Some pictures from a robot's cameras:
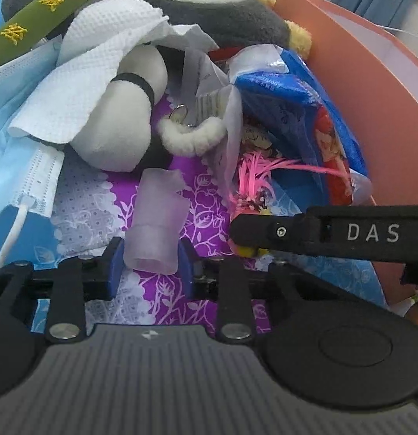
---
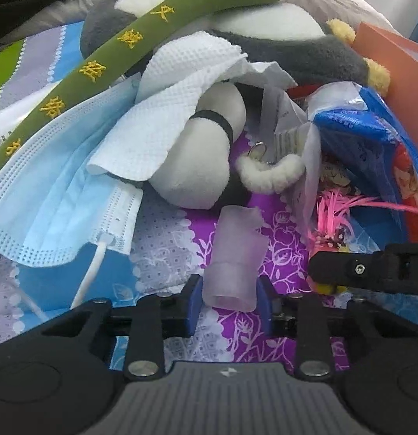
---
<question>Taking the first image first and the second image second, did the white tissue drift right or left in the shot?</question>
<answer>right</answer>
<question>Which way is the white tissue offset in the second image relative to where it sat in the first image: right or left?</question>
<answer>right</answer>
